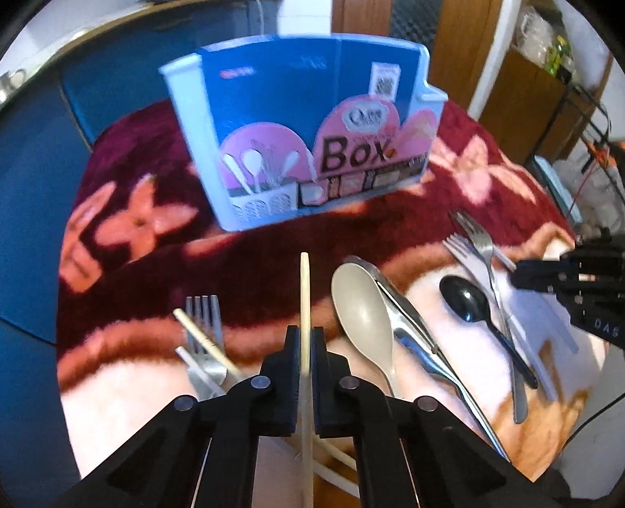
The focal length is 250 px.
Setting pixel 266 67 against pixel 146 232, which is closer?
pixel 266 67

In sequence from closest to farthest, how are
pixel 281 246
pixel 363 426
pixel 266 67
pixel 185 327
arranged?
pixel 363 426 → pixel 266 67 → pixel 185 327 → pixel 281 246

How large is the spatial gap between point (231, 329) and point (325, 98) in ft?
0.441

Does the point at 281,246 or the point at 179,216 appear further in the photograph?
the point at 179,216

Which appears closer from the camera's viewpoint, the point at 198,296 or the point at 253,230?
the point at 198,296

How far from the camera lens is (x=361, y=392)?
0.231 feet

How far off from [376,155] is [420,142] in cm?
4.6

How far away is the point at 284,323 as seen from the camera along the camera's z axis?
0.438 feet

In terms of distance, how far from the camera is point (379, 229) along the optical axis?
6.73 inches

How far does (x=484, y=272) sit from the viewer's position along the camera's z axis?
0.152 metres

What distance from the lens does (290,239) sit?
0.163 metres

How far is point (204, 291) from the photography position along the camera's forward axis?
0.140 metres

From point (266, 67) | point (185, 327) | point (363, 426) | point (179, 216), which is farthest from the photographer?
point (179, 216)

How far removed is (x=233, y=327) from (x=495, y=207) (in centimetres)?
24.9

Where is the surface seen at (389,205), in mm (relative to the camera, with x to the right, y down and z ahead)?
(59, -38, 184)

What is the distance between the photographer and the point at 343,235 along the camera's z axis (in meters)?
0.167

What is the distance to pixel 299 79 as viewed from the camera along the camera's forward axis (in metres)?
0.098

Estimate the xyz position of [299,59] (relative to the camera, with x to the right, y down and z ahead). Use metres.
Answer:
(-0.006, -0.091, 0.090)

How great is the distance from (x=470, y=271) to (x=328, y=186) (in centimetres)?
11.7

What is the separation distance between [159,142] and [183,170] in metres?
0.084

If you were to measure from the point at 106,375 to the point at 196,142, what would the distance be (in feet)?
0.518

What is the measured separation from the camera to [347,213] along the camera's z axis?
0.177 m

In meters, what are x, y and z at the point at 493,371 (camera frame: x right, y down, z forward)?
(0.120, 0.075, 0.118)
